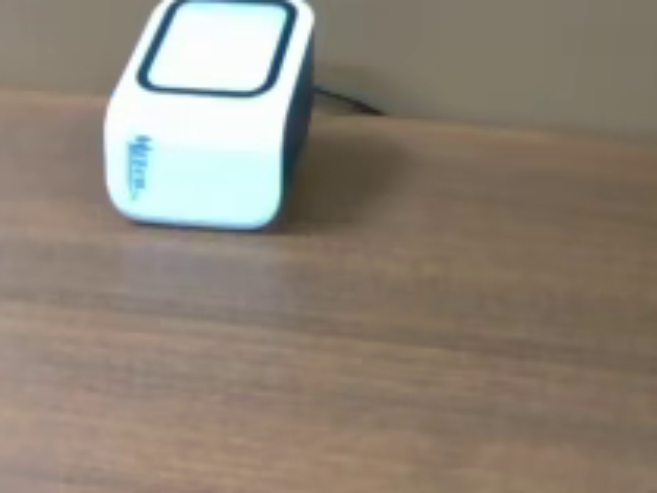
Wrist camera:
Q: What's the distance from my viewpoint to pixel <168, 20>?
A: 55.1 centimetres.
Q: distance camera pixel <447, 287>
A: 47.2 centimetres.
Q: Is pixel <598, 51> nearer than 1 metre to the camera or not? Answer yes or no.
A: Yes.
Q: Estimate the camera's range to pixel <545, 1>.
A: 57.6 centimetres.
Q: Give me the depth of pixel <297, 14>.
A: 55.0 centimetres.
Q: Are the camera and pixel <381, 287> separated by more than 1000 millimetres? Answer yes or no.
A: No.
